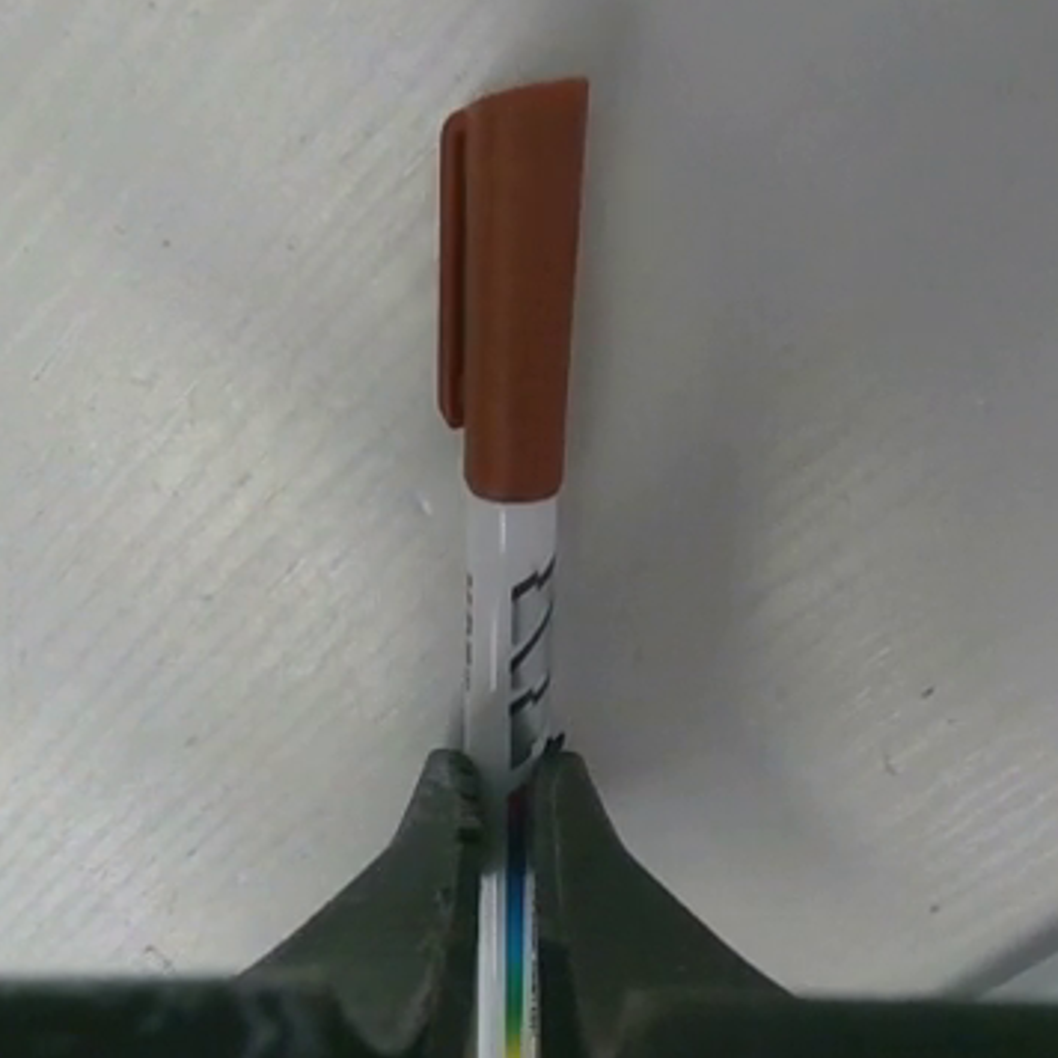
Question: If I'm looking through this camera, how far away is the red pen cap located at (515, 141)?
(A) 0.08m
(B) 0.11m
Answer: (B) 0.11m

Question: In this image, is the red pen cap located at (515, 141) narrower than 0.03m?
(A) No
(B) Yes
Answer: (B) Yes

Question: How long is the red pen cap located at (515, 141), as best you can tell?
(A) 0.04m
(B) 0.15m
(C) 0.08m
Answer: (A) 0.04m

